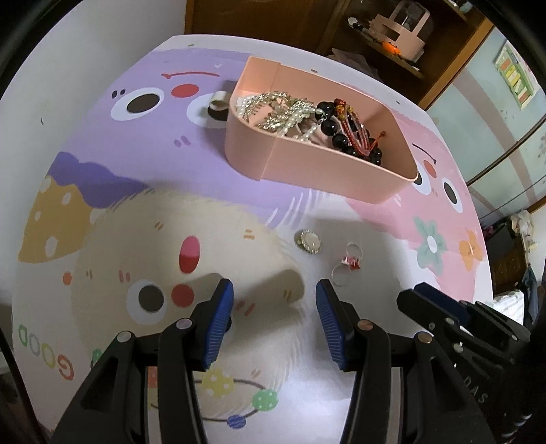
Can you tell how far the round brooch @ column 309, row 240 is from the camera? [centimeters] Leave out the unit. 15.4
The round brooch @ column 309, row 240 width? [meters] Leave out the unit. 0.022
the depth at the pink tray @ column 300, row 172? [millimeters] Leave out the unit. 154
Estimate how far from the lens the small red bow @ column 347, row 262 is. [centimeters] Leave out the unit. 15.3
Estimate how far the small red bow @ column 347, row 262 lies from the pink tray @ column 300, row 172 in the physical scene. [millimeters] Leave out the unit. 77
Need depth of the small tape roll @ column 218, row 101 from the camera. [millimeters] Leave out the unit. 152
